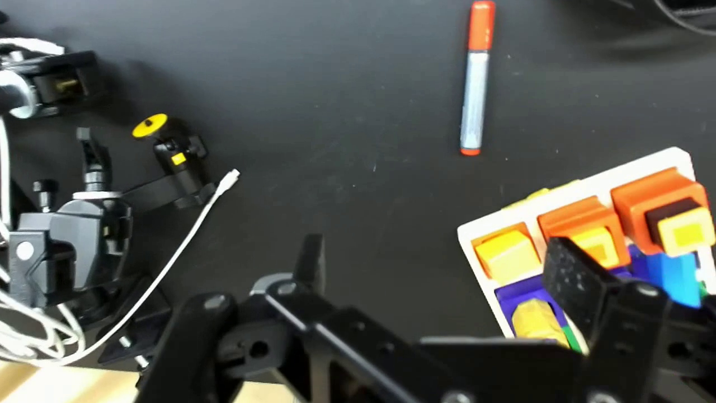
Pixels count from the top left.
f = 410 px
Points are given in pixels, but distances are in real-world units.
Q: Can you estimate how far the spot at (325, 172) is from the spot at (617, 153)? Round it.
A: around 28 cm
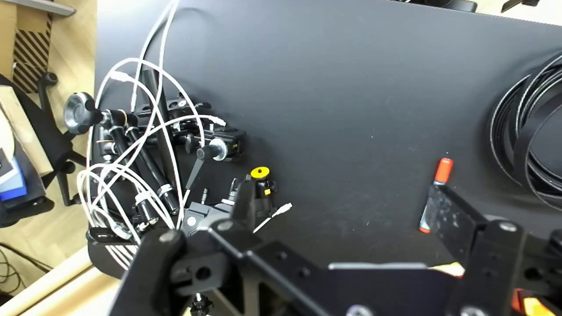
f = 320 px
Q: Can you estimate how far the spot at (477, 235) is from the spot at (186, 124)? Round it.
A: around 55 cm
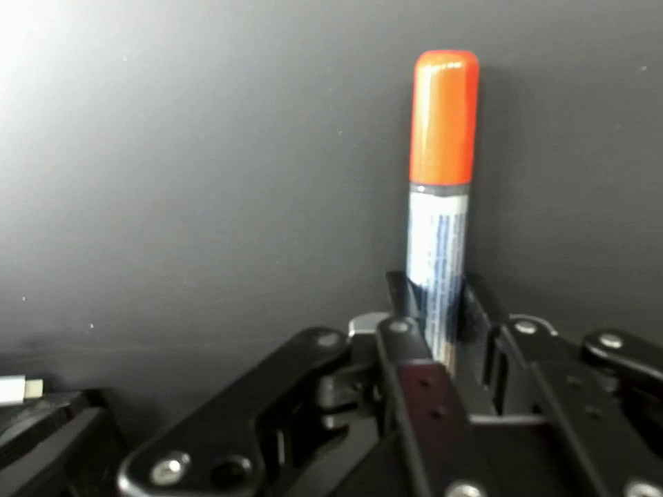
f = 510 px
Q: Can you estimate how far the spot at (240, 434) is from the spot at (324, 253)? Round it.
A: around 10 cm
